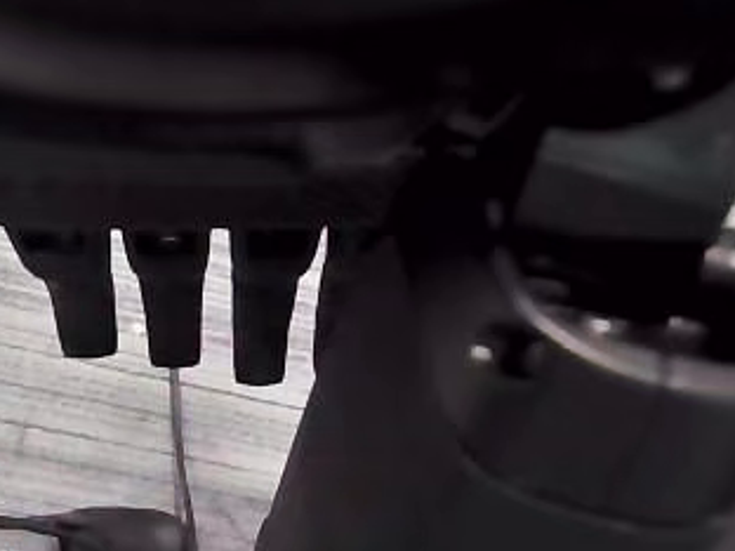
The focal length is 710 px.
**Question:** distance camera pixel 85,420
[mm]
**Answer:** Pixel 85,420 appears at a camera distance of 568 millimetres.

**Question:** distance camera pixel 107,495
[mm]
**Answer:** Pixel 107,495 appears at a camera distance of 552 millimetres.

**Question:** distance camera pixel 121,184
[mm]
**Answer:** Pixel 121,184 appears at a camera distance of 68 millimetres.

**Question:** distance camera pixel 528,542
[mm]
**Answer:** Pixel 528,542 appears at a camera distance of 77 millimetres.

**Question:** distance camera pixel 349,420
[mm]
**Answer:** Pixel 349,420 appears at a camera distance of 83 millimetres.

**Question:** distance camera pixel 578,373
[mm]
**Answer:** Pixel 578,373 appears at a camera distance of 72 millimetres.

